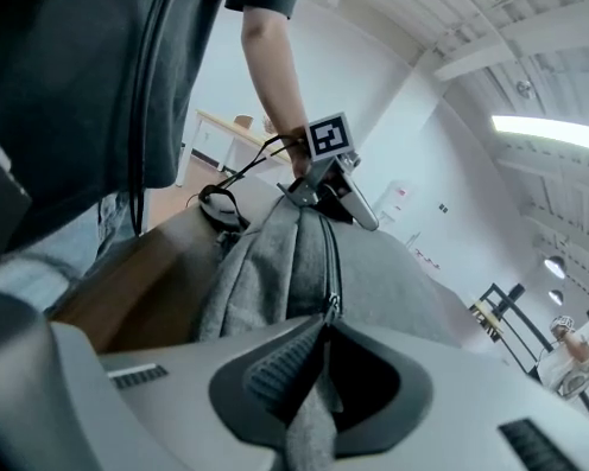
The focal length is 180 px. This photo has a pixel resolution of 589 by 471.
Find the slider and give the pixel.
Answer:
[330, 307]

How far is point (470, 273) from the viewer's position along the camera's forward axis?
9.710 ft

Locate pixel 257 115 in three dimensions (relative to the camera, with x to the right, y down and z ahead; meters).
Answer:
(-0.608, -1.755, 2.349)

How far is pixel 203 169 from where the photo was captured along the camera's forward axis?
246.3cm

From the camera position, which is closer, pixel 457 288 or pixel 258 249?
pixel 258 249

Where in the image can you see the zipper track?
(334, 253)

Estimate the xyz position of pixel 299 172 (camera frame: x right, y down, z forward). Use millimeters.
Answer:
(8, -113, 311)

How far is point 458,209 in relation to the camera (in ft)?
7.95

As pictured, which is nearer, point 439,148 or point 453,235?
point 439,148

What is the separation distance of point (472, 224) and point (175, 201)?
4734 millimetres

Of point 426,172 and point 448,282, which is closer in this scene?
point 426,172

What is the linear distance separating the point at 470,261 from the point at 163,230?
4.91 metres

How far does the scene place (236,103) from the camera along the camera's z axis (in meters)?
2.32

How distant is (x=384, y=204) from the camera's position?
2466mm

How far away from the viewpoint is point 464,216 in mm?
2446

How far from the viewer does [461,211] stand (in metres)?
2.43

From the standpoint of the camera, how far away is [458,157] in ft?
6.67

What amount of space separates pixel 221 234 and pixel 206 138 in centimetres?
310.3

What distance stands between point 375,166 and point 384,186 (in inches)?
13.59
